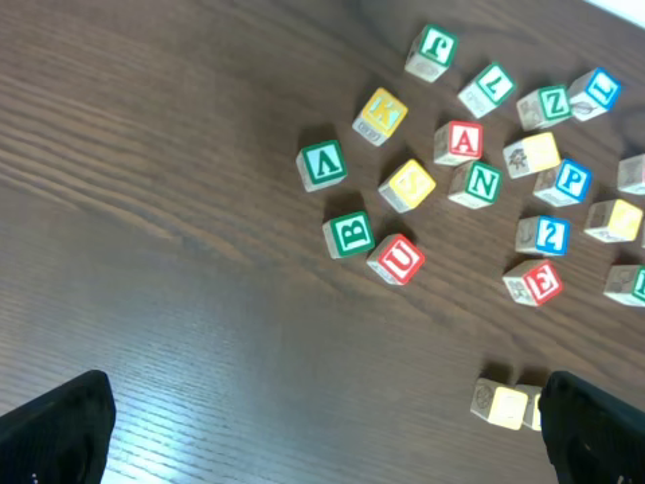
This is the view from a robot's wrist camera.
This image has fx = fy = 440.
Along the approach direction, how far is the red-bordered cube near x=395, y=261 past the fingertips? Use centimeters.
Something like 23.3 centimeters.
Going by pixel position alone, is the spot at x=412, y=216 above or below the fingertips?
The spot at x=412, y=216 appears above the fingertips in the shot.
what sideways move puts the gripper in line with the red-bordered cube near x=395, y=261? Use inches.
2.3 inches to the right.
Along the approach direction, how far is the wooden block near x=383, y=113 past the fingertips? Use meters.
It's 0.291 meters.
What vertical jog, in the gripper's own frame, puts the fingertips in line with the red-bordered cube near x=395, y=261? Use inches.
Move the gripper 3.7 inches down.
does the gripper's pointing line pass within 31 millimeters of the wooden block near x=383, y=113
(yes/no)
no
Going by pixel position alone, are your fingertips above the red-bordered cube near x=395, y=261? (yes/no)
No.
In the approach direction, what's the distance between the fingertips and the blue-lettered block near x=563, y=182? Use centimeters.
29.3 centimeters from the fingertips.
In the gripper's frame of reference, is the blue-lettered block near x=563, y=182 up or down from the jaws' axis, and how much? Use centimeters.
It's 4.7 centimeters down.
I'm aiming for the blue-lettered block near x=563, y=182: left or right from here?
For the blue-lettered block near x=563, y=182, it's right.
